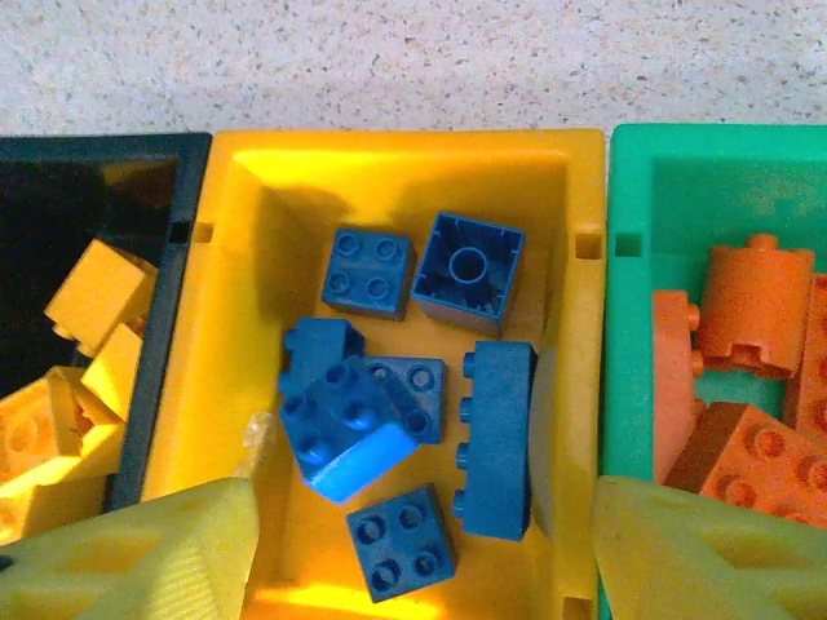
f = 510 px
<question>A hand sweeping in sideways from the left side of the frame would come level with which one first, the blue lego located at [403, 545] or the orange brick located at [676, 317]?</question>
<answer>the blue lego</answer>
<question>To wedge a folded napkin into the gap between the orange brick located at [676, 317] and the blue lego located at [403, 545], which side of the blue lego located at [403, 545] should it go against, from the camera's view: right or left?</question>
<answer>right</answer>
